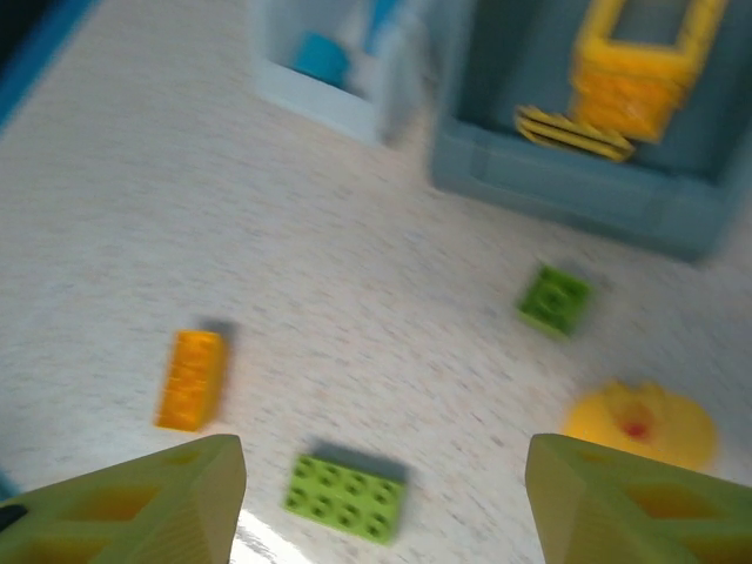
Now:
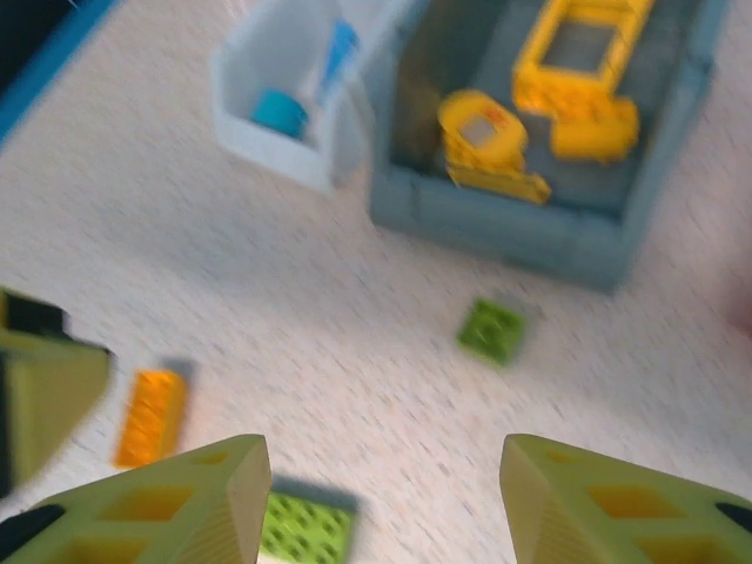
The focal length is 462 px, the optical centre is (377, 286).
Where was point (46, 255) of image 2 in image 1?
[77, 209]
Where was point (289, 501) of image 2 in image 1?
[337, 468]
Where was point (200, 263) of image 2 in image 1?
[238, 221]
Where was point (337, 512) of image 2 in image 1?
[387, 481]
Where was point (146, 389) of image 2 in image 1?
[185, 350]
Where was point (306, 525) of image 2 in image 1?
[355, 493]
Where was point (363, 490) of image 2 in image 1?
[413, 460]
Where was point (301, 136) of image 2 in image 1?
[346, 87]
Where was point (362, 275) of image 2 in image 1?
[411, 237]
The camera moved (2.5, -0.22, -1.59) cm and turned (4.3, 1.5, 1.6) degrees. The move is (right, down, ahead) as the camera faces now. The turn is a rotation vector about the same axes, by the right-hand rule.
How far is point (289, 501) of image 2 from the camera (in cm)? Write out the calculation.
In image 1: (337, 468)
Lens distortion: small
Corrected for the turn = (337, 468) rotated by (-4.3, -1.5, -1.6) degrees = (329, 511)
Disparity in x = 329 − 289 = 40 px
Pixels from centre = 329 − 377 = -48 px
Depth = (focal length × move right − pixels from centre × move ahead) ÷ disparity = (462 × 2.5 − (-48) × (-1.59)) ÷ 40 = (1155 − 76.32) ÷ 40 = 1078.68 ÷ 40 = 27.0 cm
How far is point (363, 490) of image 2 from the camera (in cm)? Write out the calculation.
In image 1: (413, 460)
Lens distortion: small
Corrected for the turn = (413, 460) rotated by (-4.3, -1.5, -1.6) degrees = (407, 499)
Disparity in x = 407 − 363 = 44 px
Pixels from centre = 407 − 377 = 30 px
Depth = (focal length × move right − pixels from centre × move ahead) ÷ disparity = (462 × 2.5 − 30 × (-1.59)) ÷ 44 = (1155 − (-47.7)) ÷ 44 = 1202.7 ÷ 44 = 27.3 cm
